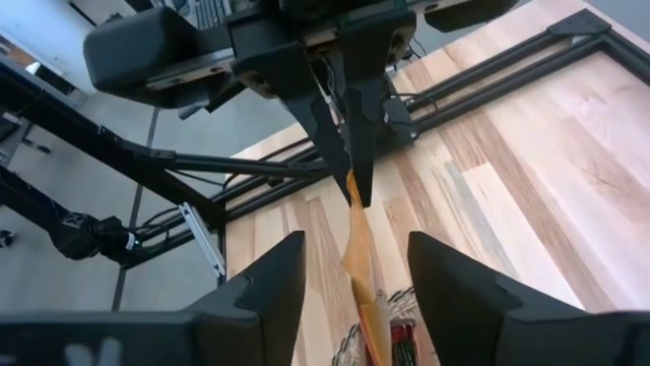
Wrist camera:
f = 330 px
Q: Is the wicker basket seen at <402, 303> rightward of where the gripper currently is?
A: yes
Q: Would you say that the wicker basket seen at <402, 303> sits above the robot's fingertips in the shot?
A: no
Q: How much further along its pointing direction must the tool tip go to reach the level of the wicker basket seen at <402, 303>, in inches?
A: ~11 inches
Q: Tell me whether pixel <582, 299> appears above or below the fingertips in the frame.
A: below
